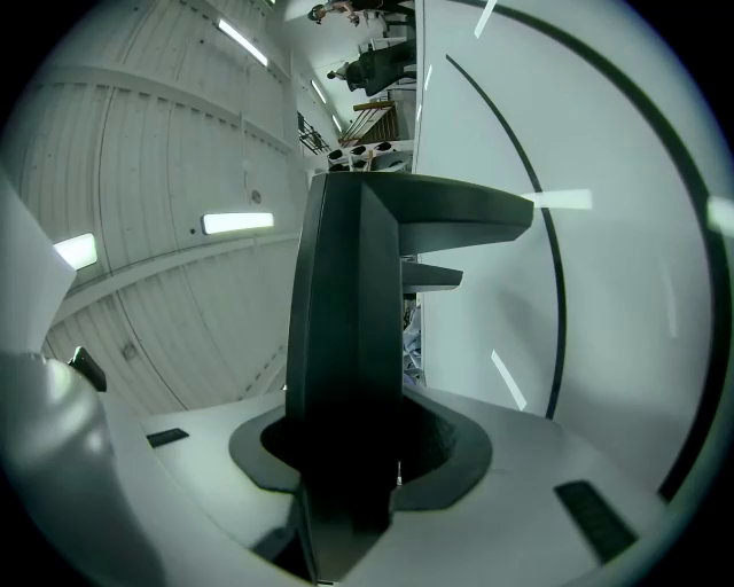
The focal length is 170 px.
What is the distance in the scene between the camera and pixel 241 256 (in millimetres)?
2048

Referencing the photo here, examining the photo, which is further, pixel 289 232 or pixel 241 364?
pixel 289 232

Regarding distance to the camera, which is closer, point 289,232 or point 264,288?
point 264,288

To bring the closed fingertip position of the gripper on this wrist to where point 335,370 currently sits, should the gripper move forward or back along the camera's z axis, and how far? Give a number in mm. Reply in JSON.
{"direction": "back", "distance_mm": 38}

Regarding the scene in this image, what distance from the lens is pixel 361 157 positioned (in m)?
2.456

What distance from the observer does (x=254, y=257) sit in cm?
228.0

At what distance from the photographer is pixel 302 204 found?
3.415 m

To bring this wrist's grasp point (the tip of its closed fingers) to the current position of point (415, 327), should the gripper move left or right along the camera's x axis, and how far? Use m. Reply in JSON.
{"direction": "right", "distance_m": 0.302}

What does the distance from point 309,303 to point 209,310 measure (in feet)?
7.493

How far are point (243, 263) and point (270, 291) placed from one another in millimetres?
683

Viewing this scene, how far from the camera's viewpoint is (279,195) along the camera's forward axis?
2.779 meters

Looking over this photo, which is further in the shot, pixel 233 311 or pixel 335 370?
pixel 233 311

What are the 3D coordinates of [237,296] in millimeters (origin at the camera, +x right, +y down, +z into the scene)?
(-1676, 4, 1991)

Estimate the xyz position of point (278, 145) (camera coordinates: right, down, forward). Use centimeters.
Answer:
(-164.5, -287.1, 245.4)

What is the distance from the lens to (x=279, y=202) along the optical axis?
2802 mm

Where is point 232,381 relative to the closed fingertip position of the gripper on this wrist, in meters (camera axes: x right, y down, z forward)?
(-1.671, 1.027, 1.636)

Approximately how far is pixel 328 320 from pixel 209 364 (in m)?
2.349

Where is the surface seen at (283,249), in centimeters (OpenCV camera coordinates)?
(-151.6, -87.6, 301.1)

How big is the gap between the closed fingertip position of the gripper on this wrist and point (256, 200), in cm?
262.3

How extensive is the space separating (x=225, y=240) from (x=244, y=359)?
158.4cm

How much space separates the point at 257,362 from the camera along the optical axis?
87.76 inches

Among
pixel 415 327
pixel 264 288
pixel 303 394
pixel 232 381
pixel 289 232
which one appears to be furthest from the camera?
pixel 289 232

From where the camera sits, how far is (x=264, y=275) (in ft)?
8.253

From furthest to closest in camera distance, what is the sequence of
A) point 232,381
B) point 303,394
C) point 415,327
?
1. point 232,381
2. point 415,327
3. point 303,394

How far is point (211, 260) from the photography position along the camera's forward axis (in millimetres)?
1592

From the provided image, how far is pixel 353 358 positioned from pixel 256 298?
2771mm

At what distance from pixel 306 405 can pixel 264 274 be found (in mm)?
2920
